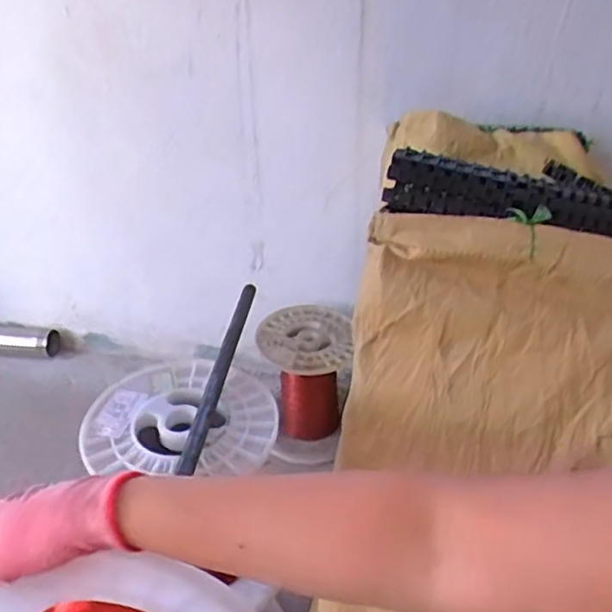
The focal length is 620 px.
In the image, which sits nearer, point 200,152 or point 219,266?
point 200,152

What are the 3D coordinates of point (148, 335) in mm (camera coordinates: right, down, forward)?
(-352, 67, 1395)

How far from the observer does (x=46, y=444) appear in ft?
3.886

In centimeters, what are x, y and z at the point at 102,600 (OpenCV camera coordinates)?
(-13.8, 20.0, 42.3)

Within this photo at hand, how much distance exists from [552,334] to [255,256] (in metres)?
0.668

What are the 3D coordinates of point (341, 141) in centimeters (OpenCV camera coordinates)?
(6.2, -28.6, 108.4)

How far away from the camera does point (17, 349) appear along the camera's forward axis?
1.388 m

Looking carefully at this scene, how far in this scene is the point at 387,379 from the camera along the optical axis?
0.718m

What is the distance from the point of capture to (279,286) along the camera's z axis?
125.0 cm

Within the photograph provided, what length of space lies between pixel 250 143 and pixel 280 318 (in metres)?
0.320

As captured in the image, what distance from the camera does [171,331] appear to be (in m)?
1.380

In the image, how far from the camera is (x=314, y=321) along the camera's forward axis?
3.800 ft

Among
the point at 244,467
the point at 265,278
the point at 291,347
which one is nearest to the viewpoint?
the point at 244,467

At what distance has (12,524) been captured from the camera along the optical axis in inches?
15.71

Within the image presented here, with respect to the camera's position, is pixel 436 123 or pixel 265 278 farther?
pixel 265 278

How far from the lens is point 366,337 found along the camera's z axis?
0.727 m

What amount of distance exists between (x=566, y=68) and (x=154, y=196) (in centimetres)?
75.6

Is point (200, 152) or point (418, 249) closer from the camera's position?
point (418, 249)

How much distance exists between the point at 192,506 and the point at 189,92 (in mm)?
856

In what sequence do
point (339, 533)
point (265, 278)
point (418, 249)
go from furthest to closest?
point (265, 278) → point (418, 249) → point (339, 533)

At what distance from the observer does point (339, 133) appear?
42.61 inches

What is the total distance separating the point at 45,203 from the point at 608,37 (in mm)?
1061

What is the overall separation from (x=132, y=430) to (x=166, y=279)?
2.278 feet
